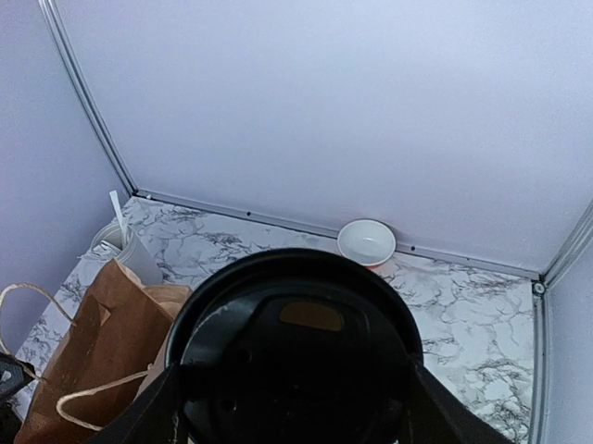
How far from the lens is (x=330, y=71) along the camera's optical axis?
0.477 m

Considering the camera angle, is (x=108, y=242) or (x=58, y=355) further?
(x=108, y=242)

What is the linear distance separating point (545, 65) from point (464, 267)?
439mm

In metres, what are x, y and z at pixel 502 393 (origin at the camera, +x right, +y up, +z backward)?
(0.377, -0.307, -0.418)

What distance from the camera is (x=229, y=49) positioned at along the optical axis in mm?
510

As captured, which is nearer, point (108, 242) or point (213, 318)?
point (213, 318)

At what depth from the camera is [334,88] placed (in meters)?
0.496

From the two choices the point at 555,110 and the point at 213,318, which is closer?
the point at 213,318

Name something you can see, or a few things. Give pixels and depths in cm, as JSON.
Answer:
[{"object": "white cylindrical holder", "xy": [125, 244], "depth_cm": 60.0}, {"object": "bag", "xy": [116, 347], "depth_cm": 30.2}]

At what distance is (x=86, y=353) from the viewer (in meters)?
0.286

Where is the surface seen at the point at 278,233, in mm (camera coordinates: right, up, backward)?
(-25, -33, -744)

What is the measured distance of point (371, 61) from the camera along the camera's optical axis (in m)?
0.438

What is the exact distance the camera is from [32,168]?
2.052 ft

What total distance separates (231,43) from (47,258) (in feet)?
2.386

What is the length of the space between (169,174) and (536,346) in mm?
976

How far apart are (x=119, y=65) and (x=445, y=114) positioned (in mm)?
693

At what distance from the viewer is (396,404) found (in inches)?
3.30

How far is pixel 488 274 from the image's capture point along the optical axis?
1.936 feet
